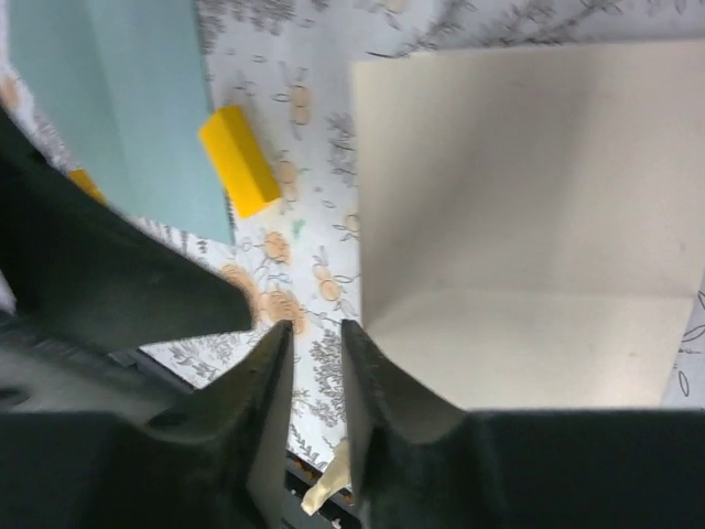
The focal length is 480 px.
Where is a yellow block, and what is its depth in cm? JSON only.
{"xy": [226, 135], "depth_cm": 22.7}
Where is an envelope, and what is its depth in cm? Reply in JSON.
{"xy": [550, 154], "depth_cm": 14.4}
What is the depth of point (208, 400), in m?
0.084
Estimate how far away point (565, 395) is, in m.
0.170
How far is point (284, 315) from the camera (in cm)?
27.1
